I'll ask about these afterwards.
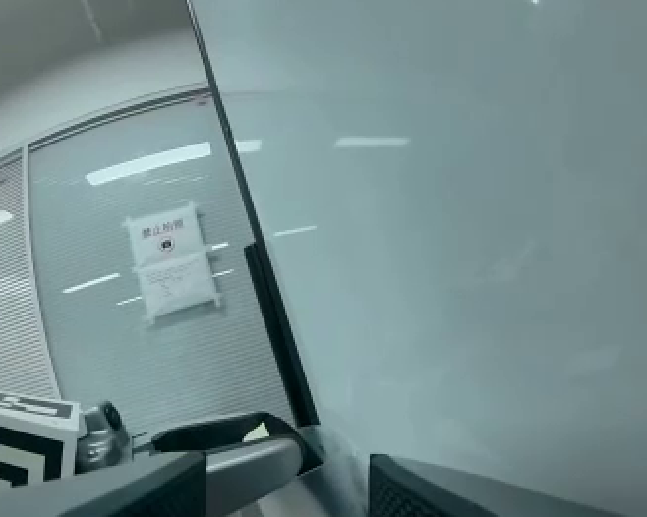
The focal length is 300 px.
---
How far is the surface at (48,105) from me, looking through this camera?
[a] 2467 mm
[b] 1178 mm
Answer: b
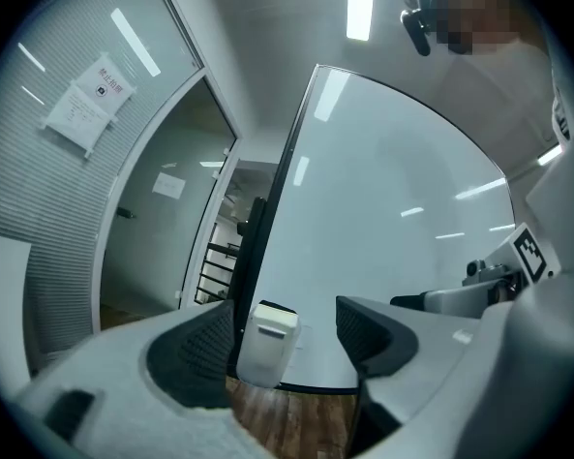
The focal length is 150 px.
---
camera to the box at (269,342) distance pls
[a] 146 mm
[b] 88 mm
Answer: a
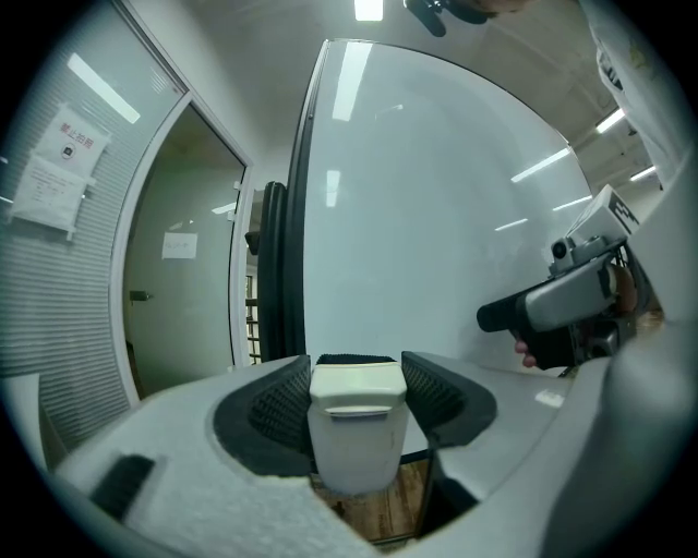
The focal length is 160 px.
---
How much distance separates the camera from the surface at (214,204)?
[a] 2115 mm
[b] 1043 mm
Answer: b
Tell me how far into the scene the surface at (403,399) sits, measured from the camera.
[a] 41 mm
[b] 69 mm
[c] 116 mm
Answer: b
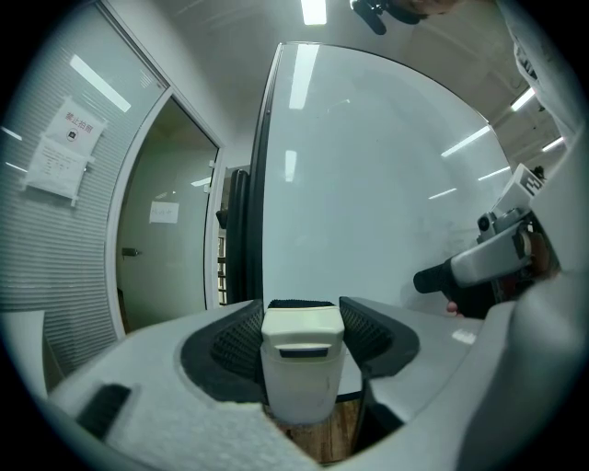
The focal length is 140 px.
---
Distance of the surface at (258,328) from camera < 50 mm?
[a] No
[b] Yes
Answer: a
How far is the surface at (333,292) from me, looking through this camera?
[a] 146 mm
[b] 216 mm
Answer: a
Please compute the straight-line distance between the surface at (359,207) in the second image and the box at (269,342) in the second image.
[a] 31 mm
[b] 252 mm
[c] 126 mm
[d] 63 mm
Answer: b
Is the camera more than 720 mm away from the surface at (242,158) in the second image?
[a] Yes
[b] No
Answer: a
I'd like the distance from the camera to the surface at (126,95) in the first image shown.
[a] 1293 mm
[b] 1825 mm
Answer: a
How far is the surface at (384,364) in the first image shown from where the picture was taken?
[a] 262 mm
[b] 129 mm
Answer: b
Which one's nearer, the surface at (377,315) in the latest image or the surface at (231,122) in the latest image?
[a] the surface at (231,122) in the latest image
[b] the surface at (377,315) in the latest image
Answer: b
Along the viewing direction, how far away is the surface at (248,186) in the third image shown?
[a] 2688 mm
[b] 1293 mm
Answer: b
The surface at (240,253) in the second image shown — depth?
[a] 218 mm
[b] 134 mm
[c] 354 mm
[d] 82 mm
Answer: a
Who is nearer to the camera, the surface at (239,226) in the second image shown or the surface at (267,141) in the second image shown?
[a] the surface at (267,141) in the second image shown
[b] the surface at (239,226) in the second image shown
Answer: b
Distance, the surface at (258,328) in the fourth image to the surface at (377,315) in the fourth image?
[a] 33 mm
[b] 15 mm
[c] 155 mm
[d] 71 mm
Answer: d
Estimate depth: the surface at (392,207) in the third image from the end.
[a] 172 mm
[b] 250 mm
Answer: b
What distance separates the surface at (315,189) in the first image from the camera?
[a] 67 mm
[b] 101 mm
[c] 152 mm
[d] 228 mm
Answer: c
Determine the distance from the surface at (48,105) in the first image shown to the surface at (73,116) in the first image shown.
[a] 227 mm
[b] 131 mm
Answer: a
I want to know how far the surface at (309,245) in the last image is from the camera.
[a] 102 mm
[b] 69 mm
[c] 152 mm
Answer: c
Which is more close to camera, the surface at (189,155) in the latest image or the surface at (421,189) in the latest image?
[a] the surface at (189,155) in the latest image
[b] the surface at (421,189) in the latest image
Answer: b
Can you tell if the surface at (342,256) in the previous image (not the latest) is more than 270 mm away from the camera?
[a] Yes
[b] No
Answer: b
